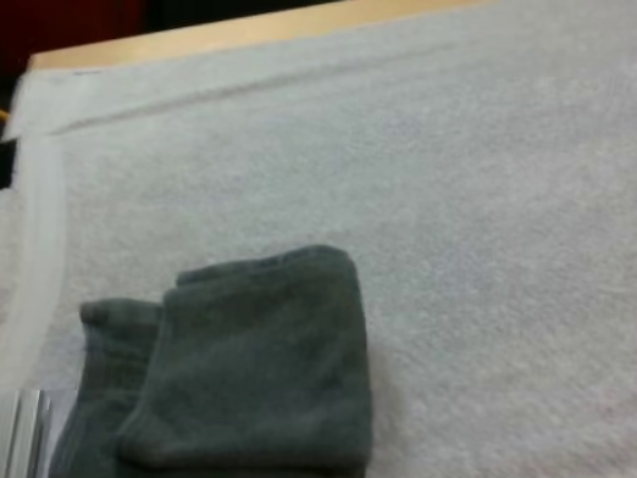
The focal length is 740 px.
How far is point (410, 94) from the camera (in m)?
0.59
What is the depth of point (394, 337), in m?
0.44
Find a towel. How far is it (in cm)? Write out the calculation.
Pixel: (248, 409)
Opposite edges: (66, 424), (365, 359)
Size in the image = sqrt((365 - 66)**2 + (424 - 359)**2) = 306 px
True size ~ 15.9 cm
Distance from the camera = focal length * true size / size in the image = 740 * 15.9 / 306 = 38.5 cm
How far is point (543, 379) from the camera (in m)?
0.41
